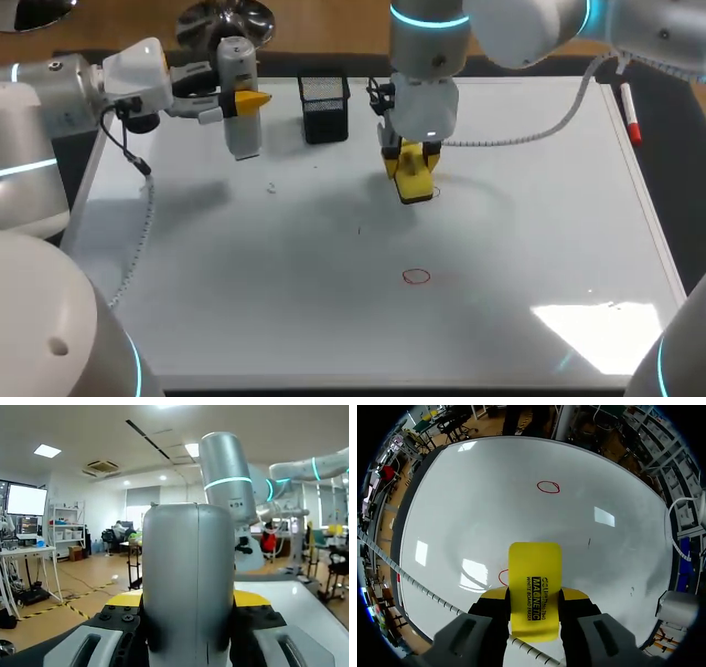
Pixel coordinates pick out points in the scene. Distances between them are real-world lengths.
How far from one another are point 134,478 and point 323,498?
608.7 centimetres

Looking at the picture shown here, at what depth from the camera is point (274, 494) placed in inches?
22.27

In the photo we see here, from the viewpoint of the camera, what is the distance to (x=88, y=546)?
465.3 cm

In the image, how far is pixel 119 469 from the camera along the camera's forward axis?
412.3cm

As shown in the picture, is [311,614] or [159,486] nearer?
[311,614]

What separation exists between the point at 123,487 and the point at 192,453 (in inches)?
128.91

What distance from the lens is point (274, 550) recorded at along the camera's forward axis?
338.5 cm

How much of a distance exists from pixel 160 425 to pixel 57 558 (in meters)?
4.022

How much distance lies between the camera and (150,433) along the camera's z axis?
236.6 centimetres

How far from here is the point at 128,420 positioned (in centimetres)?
191.1

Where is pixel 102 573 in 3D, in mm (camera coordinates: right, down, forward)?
(-1531, 802, 3109)

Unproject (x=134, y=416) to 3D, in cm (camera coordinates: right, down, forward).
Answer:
(-63.2, -171.9, 181.9)

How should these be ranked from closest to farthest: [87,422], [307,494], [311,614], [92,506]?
[311,614]
[87,422]
[307,494]
[92,506]

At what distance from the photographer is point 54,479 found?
3403 mm

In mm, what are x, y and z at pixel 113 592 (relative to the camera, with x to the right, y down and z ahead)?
(-933, 873, 2227)

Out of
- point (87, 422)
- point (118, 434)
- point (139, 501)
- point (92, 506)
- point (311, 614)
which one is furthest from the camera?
point (139, 501)

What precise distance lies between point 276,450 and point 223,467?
347.9 cm

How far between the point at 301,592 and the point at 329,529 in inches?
178.14

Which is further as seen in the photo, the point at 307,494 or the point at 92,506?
the point at 92,506

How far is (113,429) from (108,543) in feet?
12.534

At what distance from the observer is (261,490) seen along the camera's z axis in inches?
13.74

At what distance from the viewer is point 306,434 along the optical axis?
1.684 meters

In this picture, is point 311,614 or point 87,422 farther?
point 87,422
